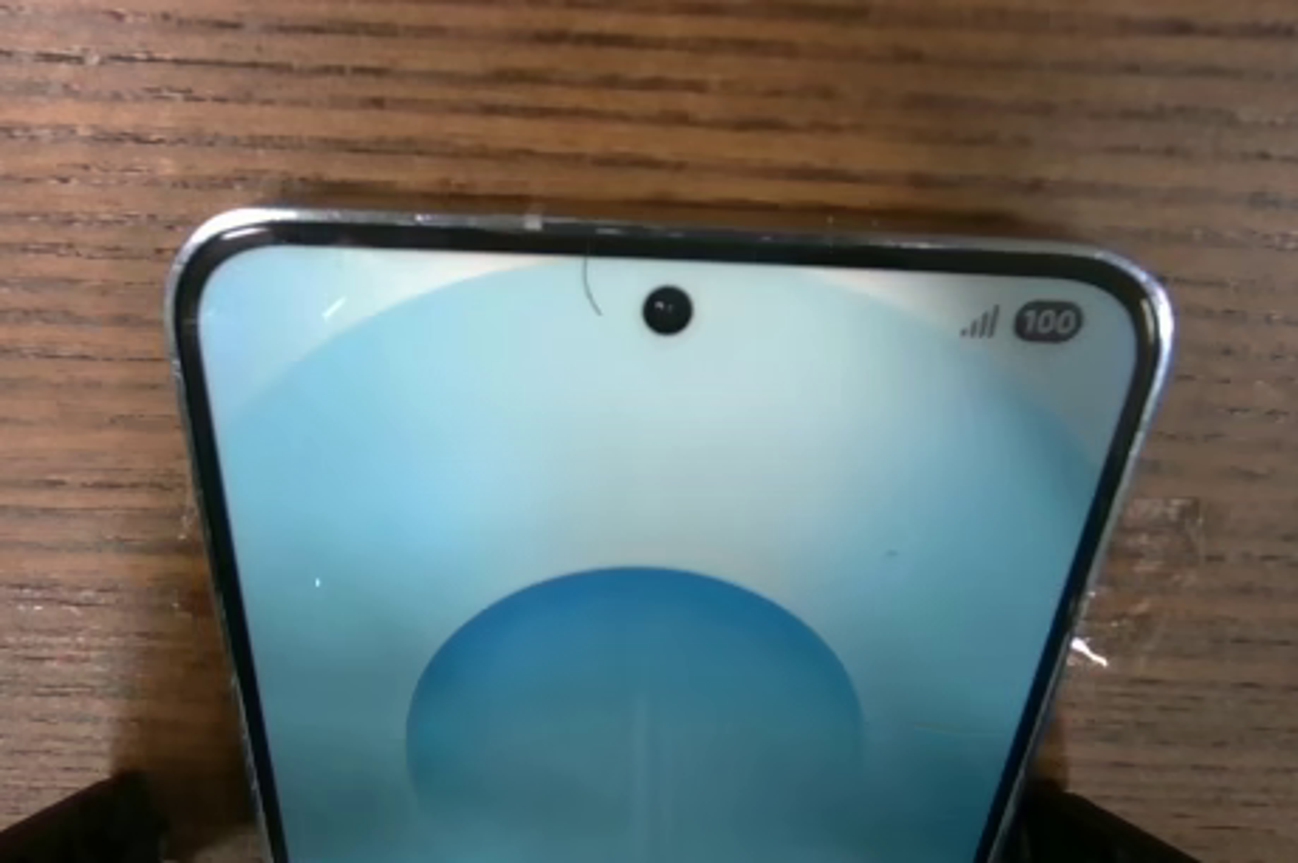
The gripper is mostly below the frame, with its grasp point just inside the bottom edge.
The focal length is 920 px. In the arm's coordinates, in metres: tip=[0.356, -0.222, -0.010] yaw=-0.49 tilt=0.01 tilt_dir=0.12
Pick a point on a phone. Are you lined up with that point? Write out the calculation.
Phone: at (658, 489)
Spot straight below the gripper: (591, 833)
Gap right in the picture ≈ 0.005 m
Gap up in the picture ≈ 0.042 m
Picture right, in the arm's axes = (cos(yaw), sin(yaw)) = (cos(-0.49), sin(-0.49)) = (0.882, -0.471)
Picture up, in the arm's axes = (-sin(yaw), cos(yaw)) = (0.471, 0.882)
Move = gap right × picture right + gap up × picture up = 0.005 × (0.882, -0.471) + 0.042 × (0.471, 0.882) = (0.024, 0.035) m
New position = tip + move = (0.356, -0.222) + (0.024, 0.035) = (0.380, -0.187) m
Distance to move = √(0.024² + 0.035²) = 0.042 m
Lined up (within 0.02 m)? 0.042 ≥ 0.02, so no
